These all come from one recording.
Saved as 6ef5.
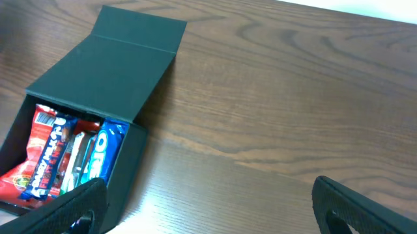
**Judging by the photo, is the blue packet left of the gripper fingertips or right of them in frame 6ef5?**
left

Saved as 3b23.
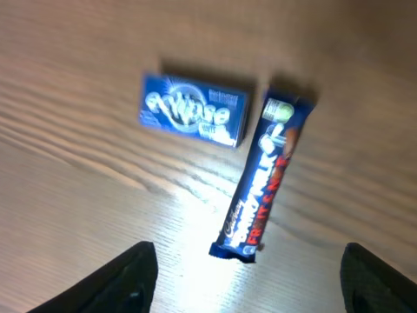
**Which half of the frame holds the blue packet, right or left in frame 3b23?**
right

